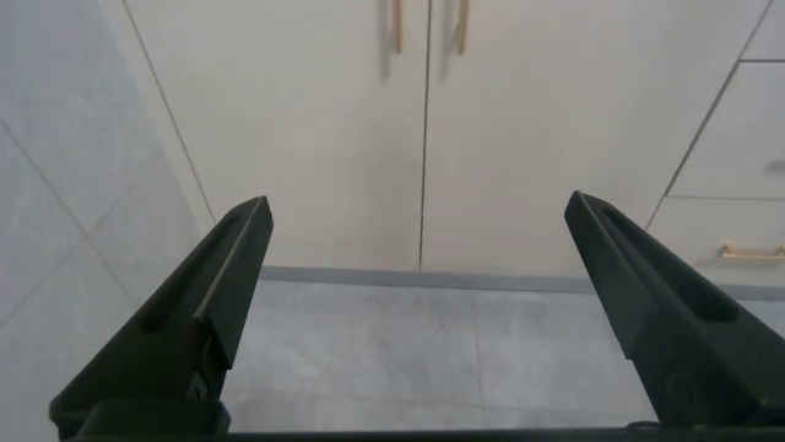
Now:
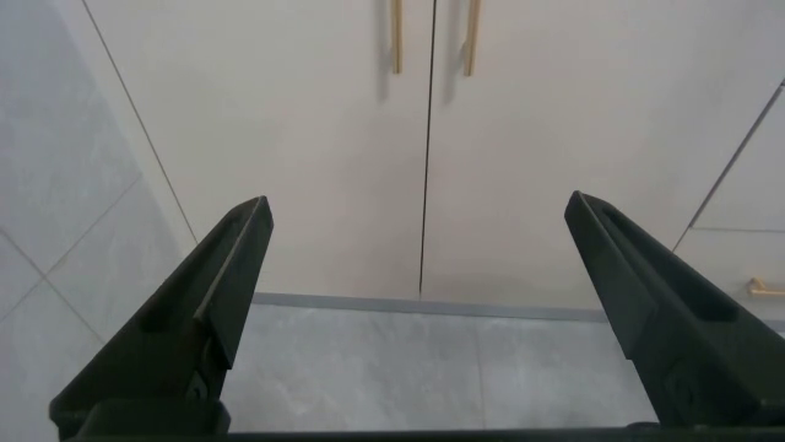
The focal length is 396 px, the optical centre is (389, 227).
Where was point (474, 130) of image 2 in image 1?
[467, 106]
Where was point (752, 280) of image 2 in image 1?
[724, 246]
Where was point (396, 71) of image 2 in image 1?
[397, 51]
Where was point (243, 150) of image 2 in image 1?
[259, 127]
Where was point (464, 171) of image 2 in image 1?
[459, 144]
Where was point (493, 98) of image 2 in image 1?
[484, 76]
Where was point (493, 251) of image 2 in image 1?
[487, 221]
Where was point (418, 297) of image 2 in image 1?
[418, 269]
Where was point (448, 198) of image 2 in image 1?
[445, 170]
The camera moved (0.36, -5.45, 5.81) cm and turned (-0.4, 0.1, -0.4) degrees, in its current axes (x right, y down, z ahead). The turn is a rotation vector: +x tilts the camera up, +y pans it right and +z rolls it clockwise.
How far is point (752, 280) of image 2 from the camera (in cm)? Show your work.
Match in image 1: (724, 246)
Lens distortion: too large to triangulate
Estimated depth ~ 68.5 cm
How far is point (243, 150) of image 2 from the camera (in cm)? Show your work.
Match in image 1: (259, 127)
Lens distortion: small
Corrected for the turn = (259, 127) rotated by (0.4, -0.1, 0.4) degrees = (259, 123)
Shift in y = 123 - 150 = -27 px
Pixels from centre = 123 - 227 = -104 px
Depth = (focal length * move down - pixels from centre * move ahead) / shift = (396 * (-5.45) - (-104) * 5.81) / (-27) = (-2158.2 - (-604.24)) / (-27) = -1553.96 / (-27) = 57.6 cm
